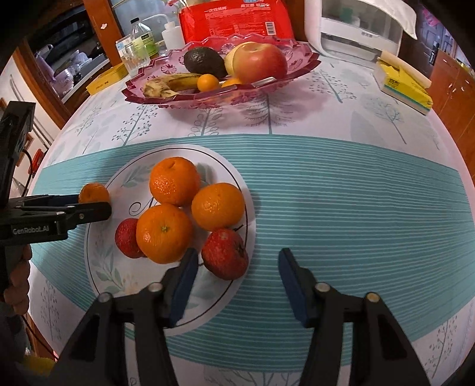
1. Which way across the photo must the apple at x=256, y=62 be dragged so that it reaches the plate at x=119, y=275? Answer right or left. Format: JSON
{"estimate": "left"}
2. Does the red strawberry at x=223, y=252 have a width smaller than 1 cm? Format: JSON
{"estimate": false}
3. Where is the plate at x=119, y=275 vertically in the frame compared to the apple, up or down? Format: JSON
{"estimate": "down"}
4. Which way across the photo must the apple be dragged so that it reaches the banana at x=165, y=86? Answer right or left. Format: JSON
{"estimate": "left"}
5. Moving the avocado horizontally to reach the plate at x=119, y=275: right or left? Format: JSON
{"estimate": "left"}
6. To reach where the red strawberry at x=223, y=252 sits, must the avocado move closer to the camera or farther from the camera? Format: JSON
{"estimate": "closer"}
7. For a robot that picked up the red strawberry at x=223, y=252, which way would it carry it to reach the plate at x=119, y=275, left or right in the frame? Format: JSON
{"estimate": "left"}
